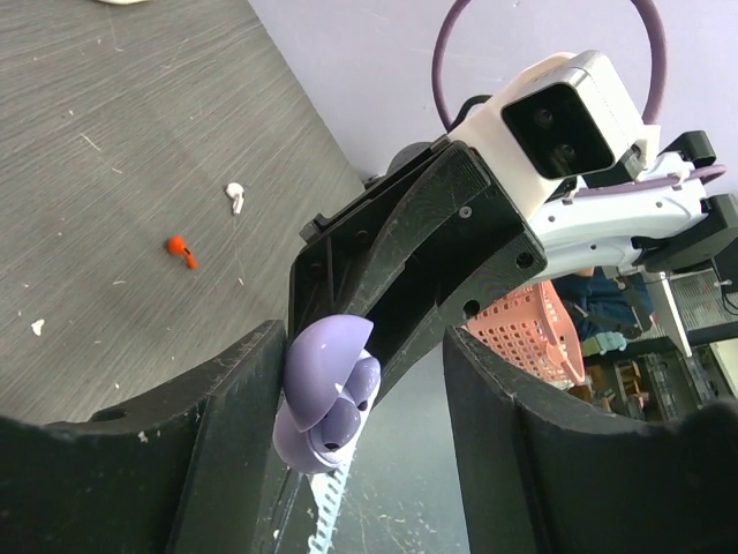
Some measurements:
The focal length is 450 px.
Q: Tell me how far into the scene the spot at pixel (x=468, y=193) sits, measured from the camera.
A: It's about 18.9 centimetres away.
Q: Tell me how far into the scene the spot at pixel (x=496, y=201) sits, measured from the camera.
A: It's about 20.1 centimetres away.
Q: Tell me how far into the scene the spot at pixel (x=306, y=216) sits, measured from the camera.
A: It's about 57.4 centimetres away.
